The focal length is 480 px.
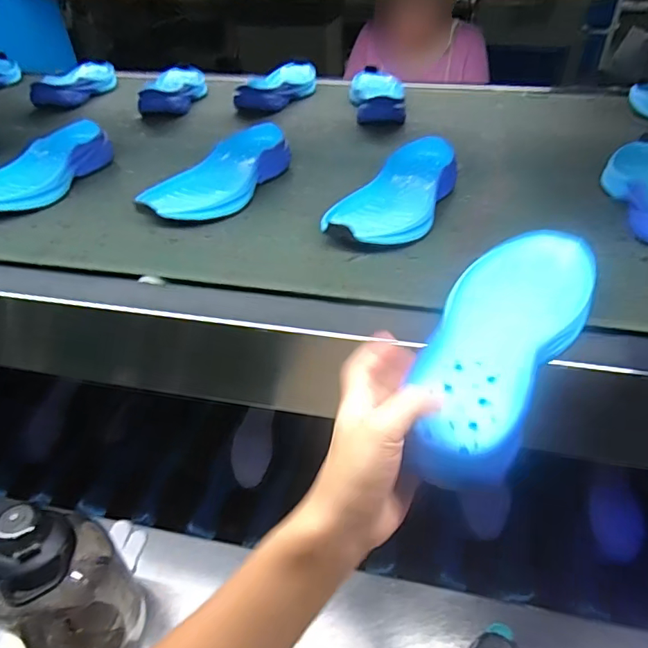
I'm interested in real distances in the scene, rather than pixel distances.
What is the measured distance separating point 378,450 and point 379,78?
0.817m

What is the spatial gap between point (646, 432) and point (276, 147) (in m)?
0.617

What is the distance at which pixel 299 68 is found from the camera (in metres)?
0.922

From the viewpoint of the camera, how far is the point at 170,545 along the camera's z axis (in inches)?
25.20

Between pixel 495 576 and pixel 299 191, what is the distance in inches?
22.63

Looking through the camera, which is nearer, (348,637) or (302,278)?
(302,278)

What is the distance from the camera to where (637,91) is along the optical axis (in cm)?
79.7

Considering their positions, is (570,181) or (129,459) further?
(129,459)

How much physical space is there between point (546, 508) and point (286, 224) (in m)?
0.549

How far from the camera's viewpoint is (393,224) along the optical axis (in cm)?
46.5

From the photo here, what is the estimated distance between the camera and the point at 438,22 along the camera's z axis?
1.252m

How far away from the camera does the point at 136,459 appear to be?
2.628 feet

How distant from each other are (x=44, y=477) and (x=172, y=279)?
534 mm

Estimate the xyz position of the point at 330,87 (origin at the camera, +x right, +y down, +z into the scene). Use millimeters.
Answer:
(14, -431, 925)

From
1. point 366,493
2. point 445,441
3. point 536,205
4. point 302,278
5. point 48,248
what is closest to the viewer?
point 366,493

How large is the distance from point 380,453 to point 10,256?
419 mm

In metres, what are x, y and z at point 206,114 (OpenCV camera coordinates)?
(-0.196, -0.346, 0.840)

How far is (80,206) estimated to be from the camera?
0.559 meters

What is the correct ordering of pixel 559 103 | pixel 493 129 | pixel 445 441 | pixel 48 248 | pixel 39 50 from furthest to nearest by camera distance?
pixel 39 50
pixel 559 103
pixel 493 129
pixel 48 248
pixel 445 441

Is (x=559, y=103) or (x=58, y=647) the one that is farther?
(x=559, y=103)

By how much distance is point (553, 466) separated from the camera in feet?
2.354

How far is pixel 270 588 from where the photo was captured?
0.246 m

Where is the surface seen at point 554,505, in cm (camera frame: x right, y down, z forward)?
(33.9, 26.8, 68.8)
